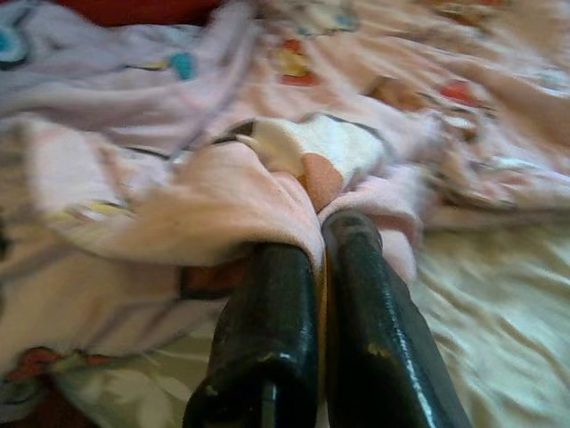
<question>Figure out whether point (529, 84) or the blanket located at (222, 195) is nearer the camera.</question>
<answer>The blanket located at (222, 195), it seems.</answer>
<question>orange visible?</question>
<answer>no</answer>
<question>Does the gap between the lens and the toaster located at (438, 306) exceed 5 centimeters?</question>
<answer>I can't see the toaster here.</answer>
